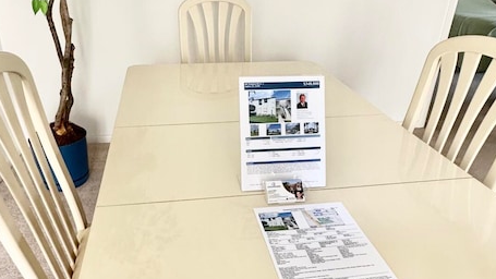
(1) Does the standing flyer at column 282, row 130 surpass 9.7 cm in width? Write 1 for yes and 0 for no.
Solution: 1
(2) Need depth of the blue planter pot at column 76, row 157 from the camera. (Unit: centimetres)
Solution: 217.1
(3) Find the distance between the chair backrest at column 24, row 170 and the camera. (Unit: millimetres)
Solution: 1045
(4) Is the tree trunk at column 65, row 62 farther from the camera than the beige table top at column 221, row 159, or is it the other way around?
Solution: tree trunk
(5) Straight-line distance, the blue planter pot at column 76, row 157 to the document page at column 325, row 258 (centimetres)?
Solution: 151.3
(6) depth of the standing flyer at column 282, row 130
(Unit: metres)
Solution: 1.087
